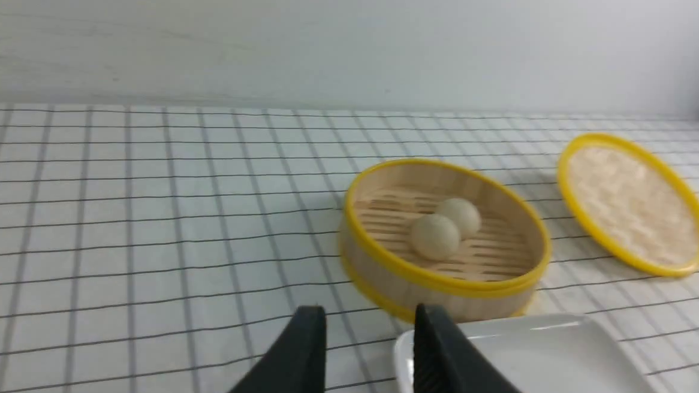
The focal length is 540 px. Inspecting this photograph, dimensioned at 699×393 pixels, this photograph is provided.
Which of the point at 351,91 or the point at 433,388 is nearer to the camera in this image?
the point at 433,388

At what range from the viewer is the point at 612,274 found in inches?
26.29

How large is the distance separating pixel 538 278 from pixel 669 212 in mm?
328

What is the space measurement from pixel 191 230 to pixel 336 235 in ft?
0.532

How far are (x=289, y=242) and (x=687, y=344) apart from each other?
0.449 metres

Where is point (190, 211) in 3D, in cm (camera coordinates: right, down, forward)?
(-18.2, 1.7, 62.2)

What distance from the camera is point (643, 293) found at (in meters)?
0.649

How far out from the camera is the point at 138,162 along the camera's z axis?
683 mm

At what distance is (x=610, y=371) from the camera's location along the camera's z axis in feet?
1.716

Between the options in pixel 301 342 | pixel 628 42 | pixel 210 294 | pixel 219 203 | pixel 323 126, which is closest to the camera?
pixel 301 342

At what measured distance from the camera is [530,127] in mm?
992

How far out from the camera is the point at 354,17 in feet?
2.657

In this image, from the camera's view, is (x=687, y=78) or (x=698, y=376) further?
(x=687, y=78)

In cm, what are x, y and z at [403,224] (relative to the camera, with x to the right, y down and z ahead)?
(6.3, 3.2, 62.8)

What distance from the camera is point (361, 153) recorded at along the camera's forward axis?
803mm

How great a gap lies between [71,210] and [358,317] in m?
0.330

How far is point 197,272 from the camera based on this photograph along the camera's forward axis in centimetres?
54.6

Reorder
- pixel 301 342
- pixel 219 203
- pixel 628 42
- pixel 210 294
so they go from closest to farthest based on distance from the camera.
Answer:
1. pixel 301 342
2. pixel 210 294
3. pixel 219 203
4. pixel 628 42

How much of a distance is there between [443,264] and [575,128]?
59.0 centimetres

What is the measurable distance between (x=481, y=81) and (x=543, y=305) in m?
0.489

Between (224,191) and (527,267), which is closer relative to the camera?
(527,267)

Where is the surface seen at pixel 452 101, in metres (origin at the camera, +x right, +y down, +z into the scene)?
(0.184, -0.170, 0.969)

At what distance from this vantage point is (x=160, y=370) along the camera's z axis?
0.450m
